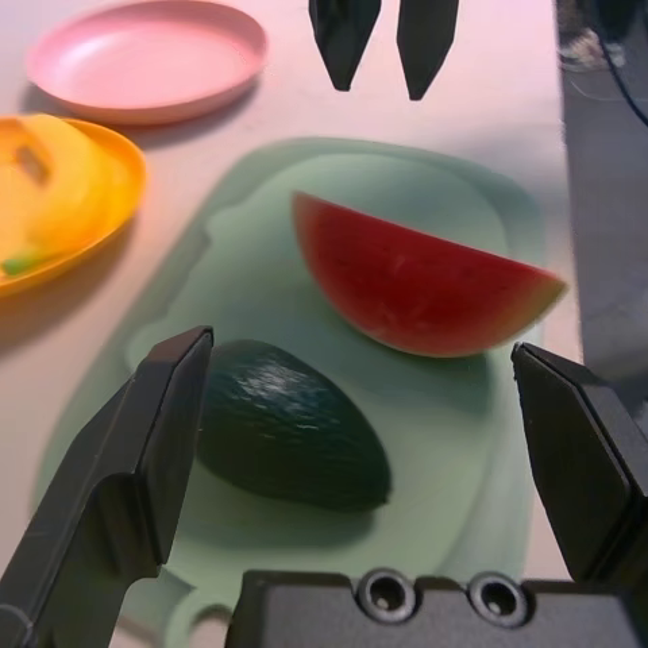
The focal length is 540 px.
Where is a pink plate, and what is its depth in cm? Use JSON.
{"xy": [150, 56], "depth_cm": 47.0}
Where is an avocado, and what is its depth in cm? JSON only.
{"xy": [292, 427], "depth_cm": 18.2}
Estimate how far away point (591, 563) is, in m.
0.089
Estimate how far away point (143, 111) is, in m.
0.389
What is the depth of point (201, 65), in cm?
45.7
